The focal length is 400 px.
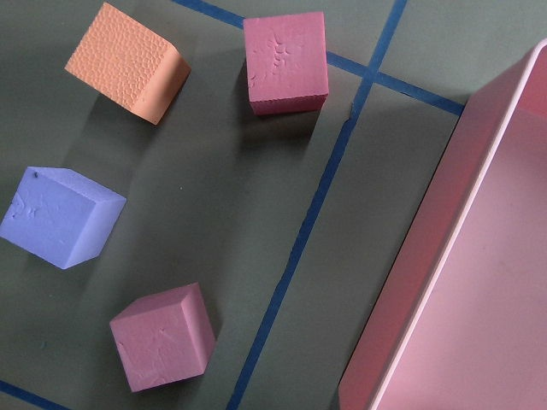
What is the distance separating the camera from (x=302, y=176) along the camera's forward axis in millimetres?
357

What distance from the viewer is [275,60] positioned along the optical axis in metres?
0.297

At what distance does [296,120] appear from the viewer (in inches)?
13.97

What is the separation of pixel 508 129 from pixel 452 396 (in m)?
0.246

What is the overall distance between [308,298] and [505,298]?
0.176 m

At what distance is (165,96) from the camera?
33.6 centimetres

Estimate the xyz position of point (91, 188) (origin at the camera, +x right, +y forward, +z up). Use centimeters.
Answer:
(-15.6, 33.7, 1.3)

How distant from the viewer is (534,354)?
14.01 inches

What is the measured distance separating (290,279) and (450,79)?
229mm

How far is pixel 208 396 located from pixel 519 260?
30.9 centimetres

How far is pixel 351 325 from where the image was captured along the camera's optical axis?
362mm

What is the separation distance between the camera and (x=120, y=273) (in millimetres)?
366

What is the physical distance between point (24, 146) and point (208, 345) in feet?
0.813

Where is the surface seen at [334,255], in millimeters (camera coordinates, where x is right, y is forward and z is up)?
(55, 359, -47)

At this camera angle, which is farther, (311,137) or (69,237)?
(311,137)

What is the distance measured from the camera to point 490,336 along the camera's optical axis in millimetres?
356

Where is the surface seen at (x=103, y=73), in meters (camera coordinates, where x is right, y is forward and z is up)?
(-0.128, 0.297, 0.098)

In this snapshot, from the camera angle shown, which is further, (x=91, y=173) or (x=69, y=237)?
(x=91, y=173)

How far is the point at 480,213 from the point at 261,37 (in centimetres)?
24.2

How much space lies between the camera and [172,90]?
34.3 centimetres
